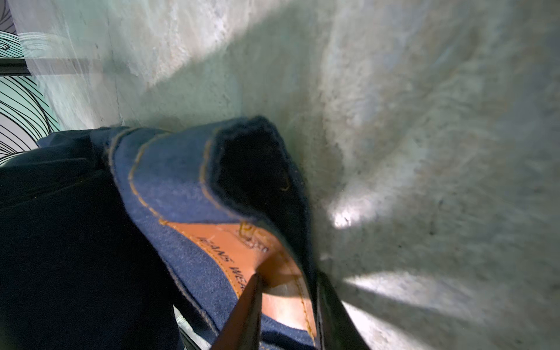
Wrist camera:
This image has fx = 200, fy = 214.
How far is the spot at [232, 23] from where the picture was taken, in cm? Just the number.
7.4
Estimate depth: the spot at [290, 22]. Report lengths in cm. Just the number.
6.1
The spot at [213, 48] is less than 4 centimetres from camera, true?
no
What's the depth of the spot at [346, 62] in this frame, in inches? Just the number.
2.2
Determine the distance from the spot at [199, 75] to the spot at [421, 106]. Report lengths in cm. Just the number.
9.4
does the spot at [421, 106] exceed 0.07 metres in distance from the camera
no
